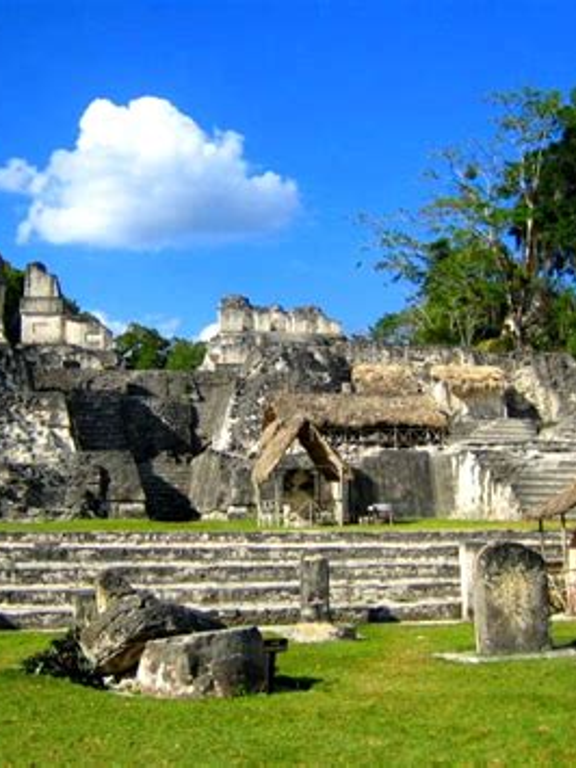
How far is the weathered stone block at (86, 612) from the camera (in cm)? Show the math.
Endpoints: (85, 594), (85, 625)
Actual size: about 31.2 cm
Size in the image = 625 - 594 = 31 px
Focal length: about 1060 px
Distance = focal length * actual size / size in the image = 1060 * 31.2 / 31 = 1066.8 cm
